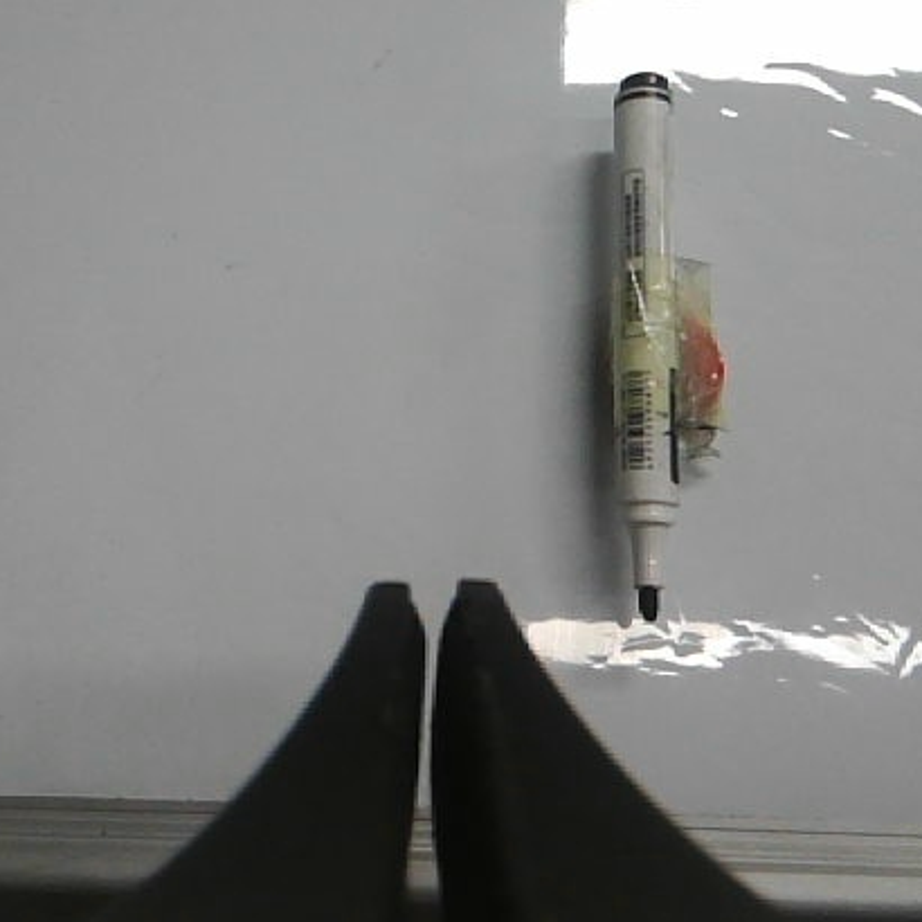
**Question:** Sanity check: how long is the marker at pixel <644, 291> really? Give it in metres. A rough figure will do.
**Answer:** I'd put the marker at pixel <644, 291> at 0.14 metres.

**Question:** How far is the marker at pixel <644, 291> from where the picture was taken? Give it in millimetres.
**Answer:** The marker at pixel <644, 291> sits about 275 millimetres away.

